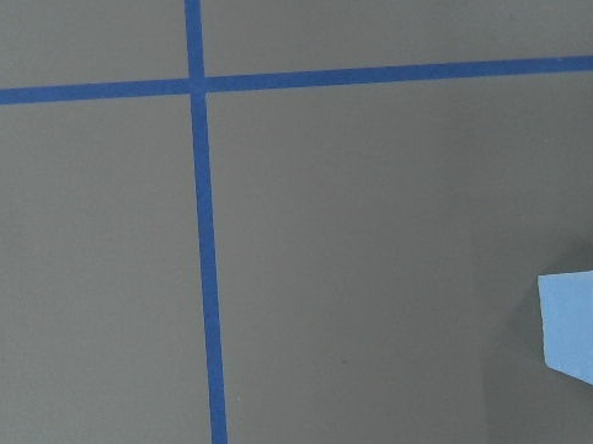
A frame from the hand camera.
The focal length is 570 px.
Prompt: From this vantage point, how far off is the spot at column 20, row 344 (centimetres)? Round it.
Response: 35 cm

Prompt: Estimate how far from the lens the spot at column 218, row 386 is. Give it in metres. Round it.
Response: 0.36 m

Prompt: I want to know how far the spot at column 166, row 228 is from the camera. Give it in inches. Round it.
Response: 14 in

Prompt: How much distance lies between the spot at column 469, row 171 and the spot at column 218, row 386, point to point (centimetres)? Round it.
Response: 21 cm

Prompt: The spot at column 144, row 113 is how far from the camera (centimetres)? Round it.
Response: 36 cm

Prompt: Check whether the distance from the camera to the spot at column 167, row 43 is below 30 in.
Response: yes

